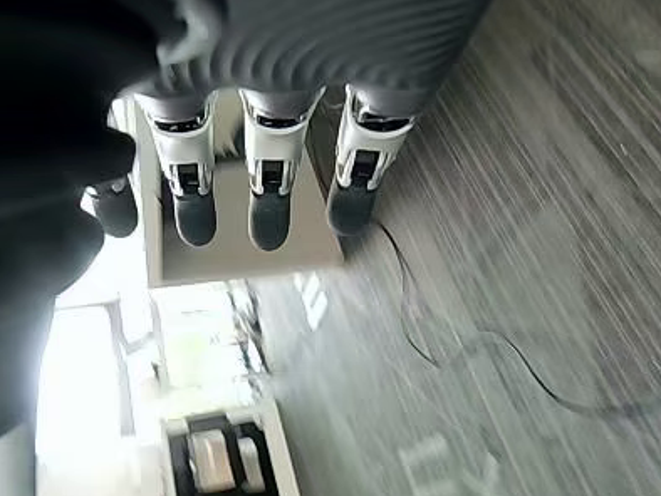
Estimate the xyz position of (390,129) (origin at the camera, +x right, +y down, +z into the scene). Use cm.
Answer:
(1.5, -3.1, 15.0)

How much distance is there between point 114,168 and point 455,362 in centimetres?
131.0

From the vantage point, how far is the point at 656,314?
858 millimetres

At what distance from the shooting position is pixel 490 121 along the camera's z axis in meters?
1.154

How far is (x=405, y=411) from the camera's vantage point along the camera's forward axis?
153.6 centimetres

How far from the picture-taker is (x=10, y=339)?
5.8 centimetres

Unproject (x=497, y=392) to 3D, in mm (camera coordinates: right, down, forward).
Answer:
(347, 311, 1179)

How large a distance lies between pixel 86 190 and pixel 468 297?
1235mm

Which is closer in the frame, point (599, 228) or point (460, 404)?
point (599, 228)

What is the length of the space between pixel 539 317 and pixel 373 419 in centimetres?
83.3

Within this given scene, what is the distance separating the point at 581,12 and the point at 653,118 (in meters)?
0.217

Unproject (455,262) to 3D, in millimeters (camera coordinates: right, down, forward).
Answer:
(278, 39, 1284)

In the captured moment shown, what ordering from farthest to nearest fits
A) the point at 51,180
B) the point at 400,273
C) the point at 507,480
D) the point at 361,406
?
the point at 361,406 → the point at 400,273 → the point at 507,480 → the point at 51,180

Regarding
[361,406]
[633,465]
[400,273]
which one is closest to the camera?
[633,465]

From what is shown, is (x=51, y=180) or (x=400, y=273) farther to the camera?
(x=400, y=273)

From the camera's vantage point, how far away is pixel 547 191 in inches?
40.51

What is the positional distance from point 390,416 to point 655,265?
93.8 centimetres

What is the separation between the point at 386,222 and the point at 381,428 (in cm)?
65.5

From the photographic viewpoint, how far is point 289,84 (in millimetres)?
95

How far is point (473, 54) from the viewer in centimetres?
118.6

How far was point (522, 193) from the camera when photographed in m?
1.088

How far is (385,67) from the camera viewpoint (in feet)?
0.326
